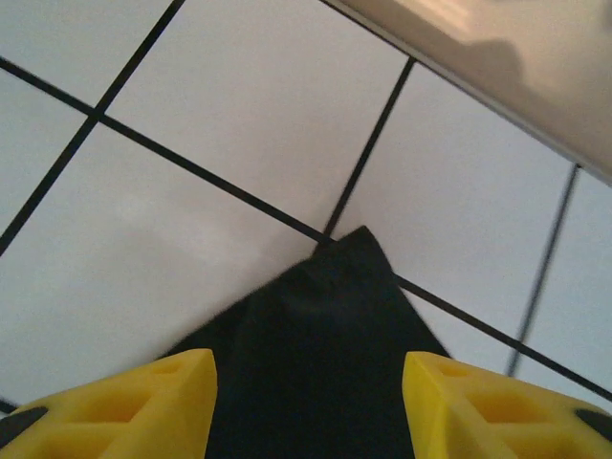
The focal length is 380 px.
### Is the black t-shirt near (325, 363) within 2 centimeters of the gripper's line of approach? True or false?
false

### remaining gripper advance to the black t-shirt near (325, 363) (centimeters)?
3.8 centimeters

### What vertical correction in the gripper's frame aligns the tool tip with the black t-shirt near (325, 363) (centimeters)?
3.7 centimeters down

